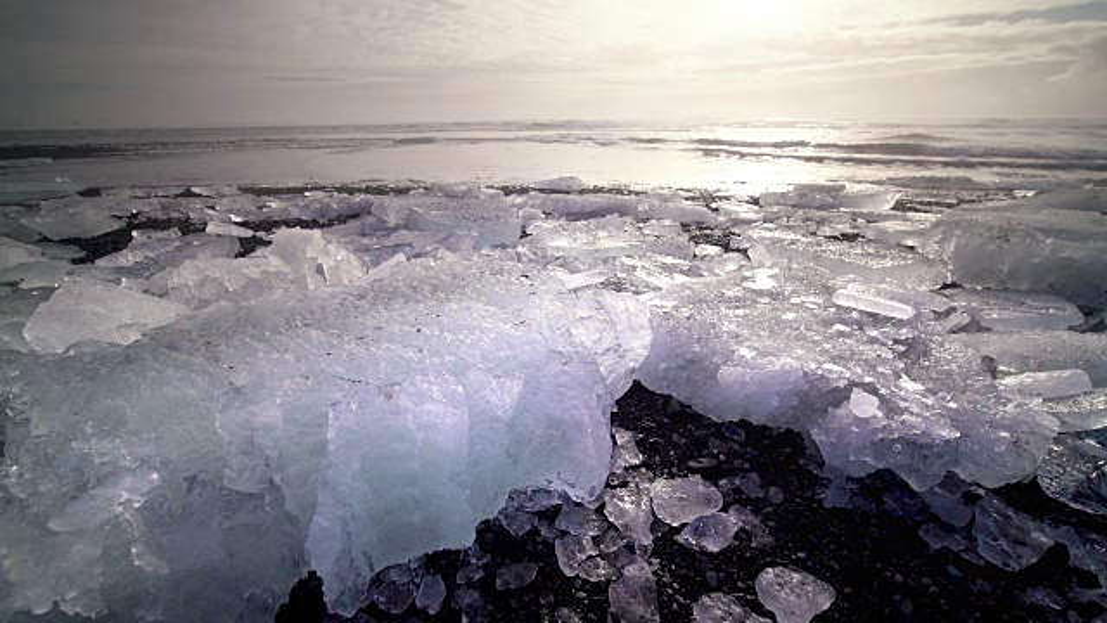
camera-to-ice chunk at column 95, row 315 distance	1.99m
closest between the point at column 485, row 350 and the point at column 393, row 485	The point at column 393, row 485
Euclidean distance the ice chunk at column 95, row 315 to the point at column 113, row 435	0.78m
